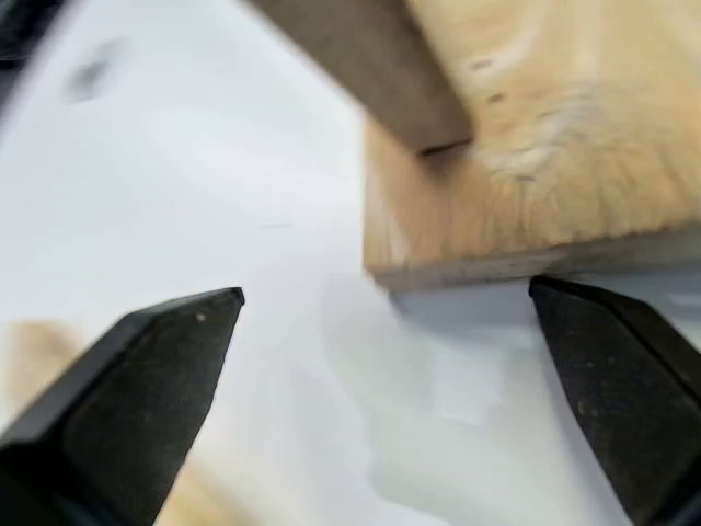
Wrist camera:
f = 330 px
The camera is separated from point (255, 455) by 121 mm.
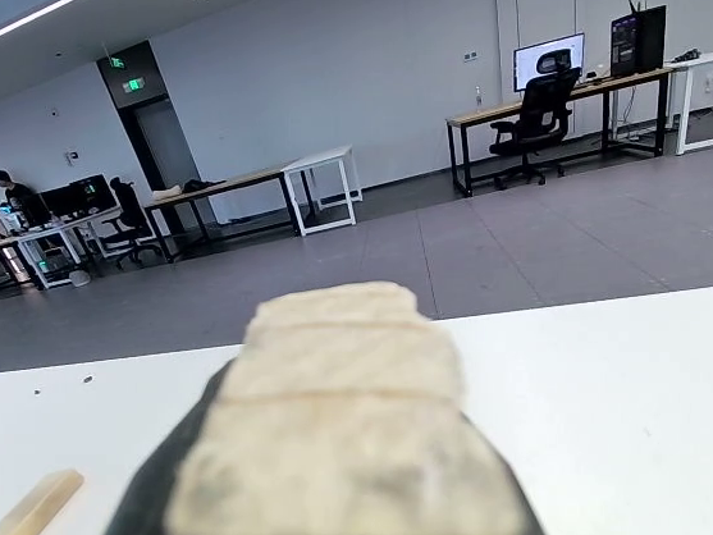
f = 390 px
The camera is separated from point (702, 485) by 225 mm.
